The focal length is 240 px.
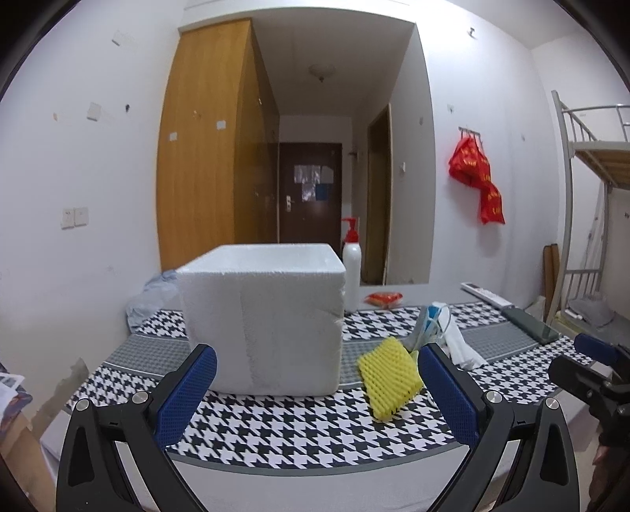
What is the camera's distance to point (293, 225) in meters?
3.979

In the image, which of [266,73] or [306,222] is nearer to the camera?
[266,73]

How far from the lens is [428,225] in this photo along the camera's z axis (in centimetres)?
148.7

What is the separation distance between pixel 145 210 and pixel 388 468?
169.3cm

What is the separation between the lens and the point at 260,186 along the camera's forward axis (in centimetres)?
229.3

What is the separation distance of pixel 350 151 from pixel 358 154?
0.475 meters

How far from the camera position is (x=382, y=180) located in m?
2.738

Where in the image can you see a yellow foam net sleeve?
[388,376]

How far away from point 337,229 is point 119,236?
3.403 metres

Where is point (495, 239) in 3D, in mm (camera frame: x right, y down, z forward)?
(1337, -262, 1446)

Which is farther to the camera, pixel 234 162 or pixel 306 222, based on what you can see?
pixel 306 222

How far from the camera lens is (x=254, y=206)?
2.065m

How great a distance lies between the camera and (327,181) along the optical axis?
3.810 metres

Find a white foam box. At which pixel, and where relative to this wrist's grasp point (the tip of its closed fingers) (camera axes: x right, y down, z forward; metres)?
(262, 319), offset (-0.055, 0.011, 0.110)

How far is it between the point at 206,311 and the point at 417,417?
0.872 feet

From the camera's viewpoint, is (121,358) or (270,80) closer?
(121,358)

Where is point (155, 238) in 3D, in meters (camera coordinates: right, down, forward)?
(-1.115, -0.250, 1.399)

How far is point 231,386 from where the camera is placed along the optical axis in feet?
0.868

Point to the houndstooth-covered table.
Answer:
(299, 429)

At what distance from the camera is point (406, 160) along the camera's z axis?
1729 millimetres
